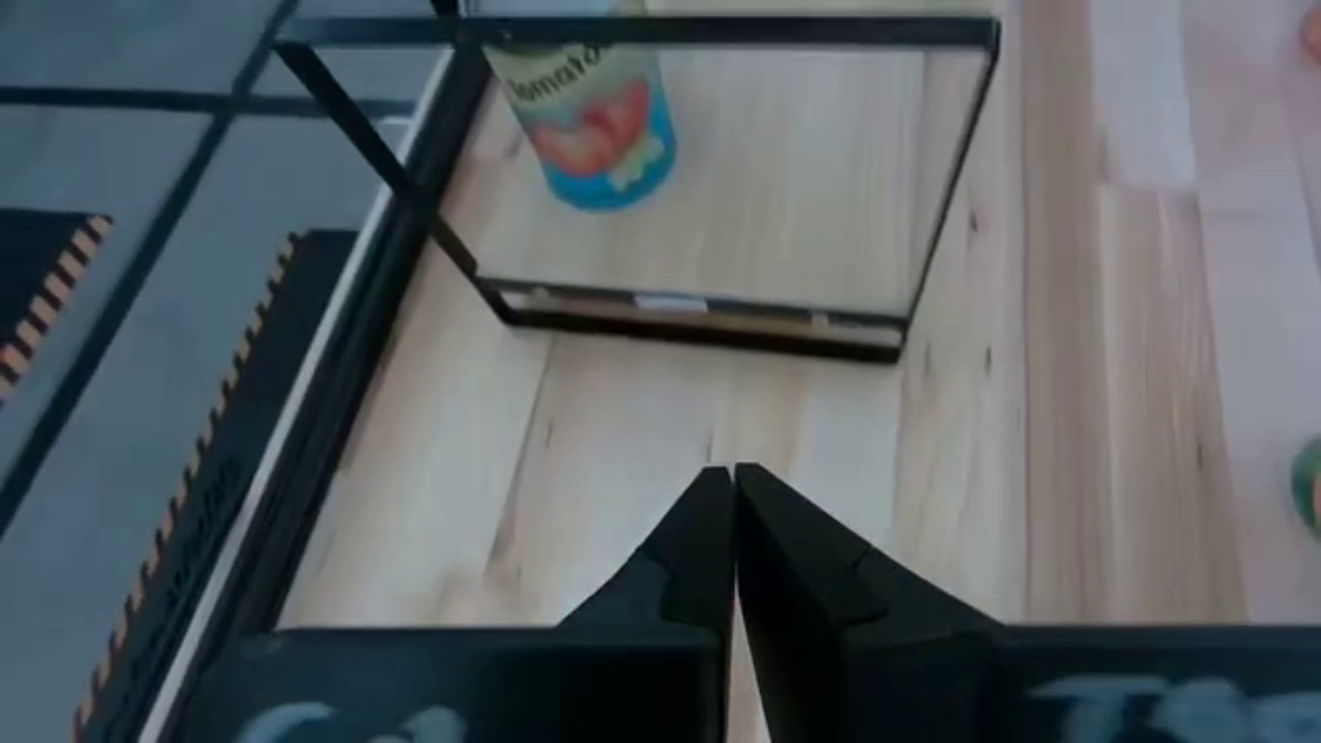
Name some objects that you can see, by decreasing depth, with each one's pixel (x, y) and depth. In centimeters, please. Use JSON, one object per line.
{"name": "black metal frame", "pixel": [688, 318], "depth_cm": 34.5}
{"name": "black metal frame", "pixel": [254, 587], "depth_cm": 31.4}
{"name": "blue tomato can", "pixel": [597, 120], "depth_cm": 25.9}

